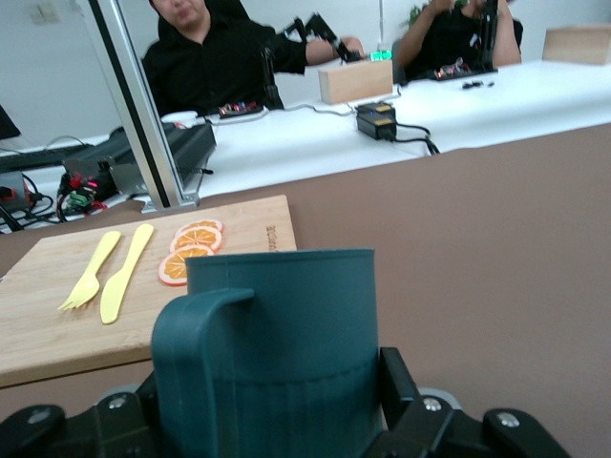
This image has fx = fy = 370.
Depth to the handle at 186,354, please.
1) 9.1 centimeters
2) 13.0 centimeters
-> 1
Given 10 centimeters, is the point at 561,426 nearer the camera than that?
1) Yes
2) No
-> 2
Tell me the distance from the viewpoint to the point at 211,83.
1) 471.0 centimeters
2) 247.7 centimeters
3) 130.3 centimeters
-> 3
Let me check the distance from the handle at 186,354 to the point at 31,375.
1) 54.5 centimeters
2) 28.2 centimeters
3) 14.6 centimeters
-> 2
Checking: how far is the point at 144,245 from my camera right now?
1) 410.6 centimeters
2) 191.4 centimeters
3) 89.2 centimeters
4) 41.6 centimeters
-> 4
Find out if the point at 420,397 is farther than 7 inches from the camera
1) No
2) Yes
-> 1
